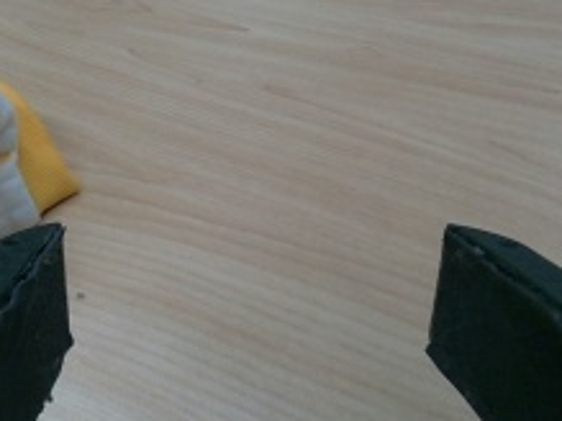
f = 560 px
which of the point at (193, 3) and the point at (281, 245) does the camera see from farther away the point at (193, 3)
Measure how far the point at (324, 329) and the point at (193, 3) are from each other. Measure in m. No need to be exact. 0.26 meters
Report the depth value at the point at (324, 329). Measure in m. No need to be exact. 0.20 meters
Of the point at (529, 229) and the point at (1, 288), is the latter farther from the camera? no
